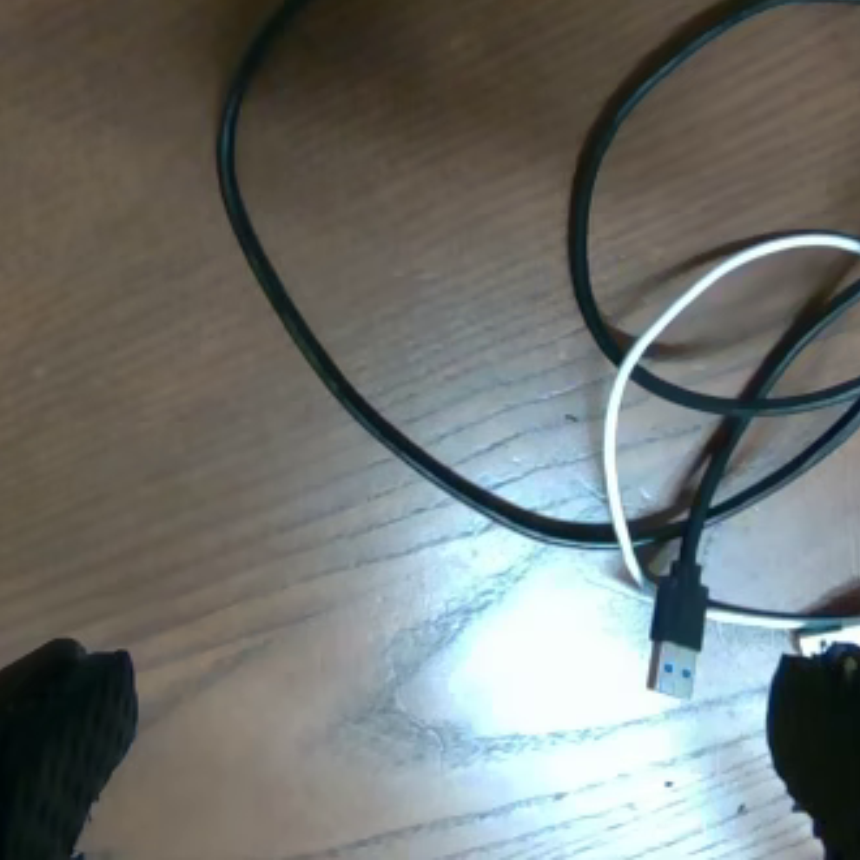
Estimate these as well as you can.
What's the distance from my viewpoint to the small plug at (678, 600)? Measure in centimetres.
=> 22.3
Exercise: find the lateral displacement from the fingertips to the small plug at (678, 600). Measure in centimetres.
=> 5.9 to the right
